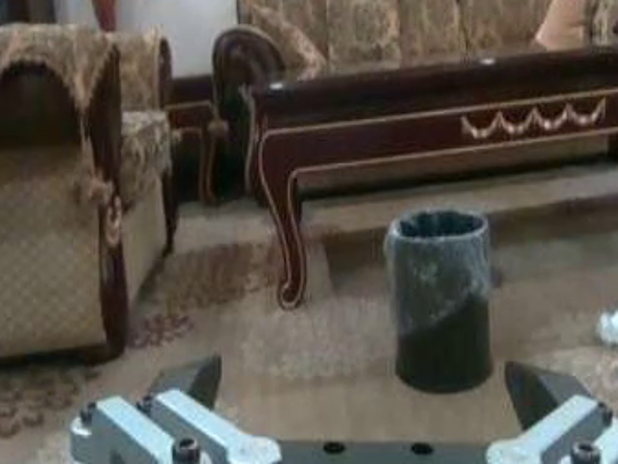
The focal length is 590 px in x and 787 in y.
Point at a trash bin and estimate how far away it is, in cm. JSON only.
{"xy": [441, 298], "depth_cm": 124.5}
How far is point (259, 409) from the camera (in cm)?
129.5
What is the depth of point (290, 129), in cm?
171.0
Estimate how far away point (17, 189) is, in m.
1.481
